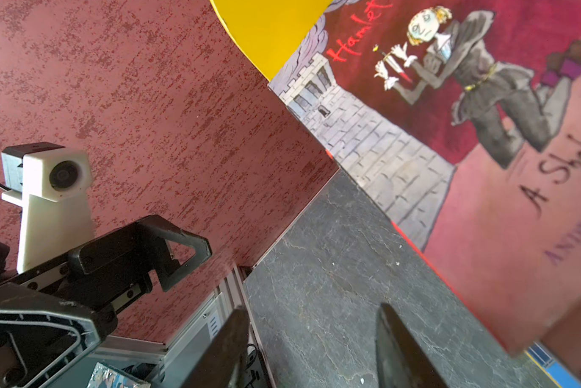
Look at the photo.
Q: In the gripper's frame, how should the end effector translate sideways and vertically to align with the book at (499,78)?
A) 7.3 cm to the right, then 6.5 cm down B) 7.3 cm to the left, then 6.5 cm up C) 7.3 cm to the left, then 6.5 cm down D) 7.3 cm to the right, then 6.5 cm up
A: D
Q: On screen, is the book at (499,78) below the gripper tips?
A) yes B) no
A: B
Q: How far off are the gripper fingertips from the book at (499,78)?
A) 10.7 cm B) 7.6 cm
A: A
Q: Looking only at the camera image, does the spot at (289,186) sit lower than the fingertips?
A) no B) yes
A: A
